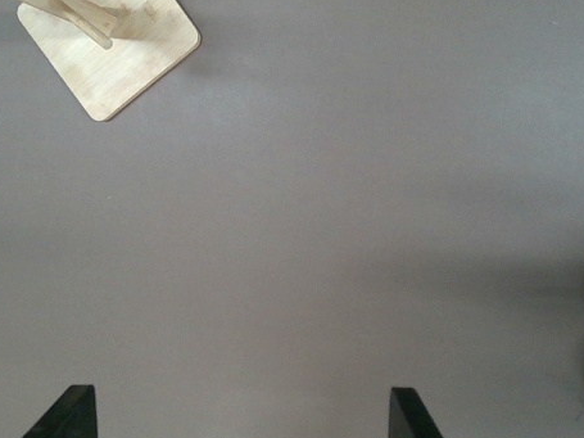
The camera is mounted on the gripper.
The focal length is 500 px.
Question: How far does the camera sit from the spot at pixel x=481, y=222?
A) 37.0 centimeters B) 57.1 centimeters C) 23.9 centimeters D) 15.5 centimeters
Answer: B

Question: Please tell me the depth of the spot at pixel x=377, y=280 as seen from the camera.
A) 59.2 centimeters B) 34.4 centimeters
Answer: A

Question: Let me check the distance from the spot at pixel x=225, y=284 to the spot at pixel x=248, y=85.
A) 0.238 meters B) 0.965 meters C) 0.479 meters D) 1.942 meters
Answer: A

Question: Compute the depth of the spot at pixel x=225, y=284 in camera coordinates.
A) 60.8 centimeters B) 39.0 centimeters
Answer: A

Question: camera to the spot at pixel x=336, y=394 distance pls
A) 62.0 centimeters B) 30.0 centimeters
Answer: A

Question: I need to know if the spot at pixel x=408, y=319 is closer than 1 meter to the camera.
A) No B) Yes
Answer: B

